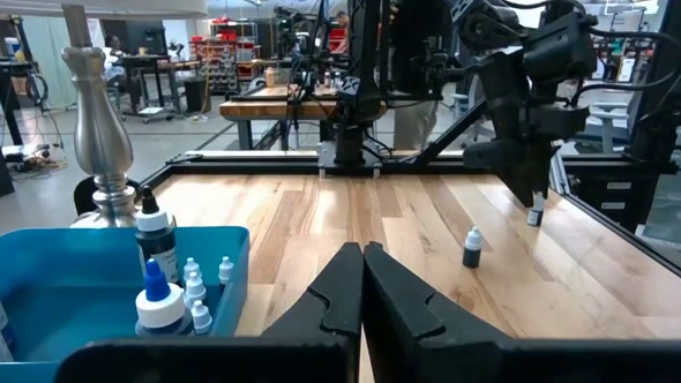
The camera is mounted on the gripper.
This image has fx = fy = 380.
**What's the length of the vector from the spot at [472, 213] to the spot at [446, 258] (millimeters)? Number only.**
165

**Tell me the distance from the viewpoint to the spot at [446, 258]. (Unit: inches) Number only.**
18.4

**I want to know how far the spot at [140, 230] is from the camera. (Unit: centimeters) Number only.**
35.3

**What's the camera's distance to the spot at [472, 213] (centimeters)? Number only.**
60.4

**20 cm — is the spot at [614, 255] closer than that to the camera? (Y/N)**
N

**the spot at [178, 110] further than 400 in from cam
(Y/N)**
N

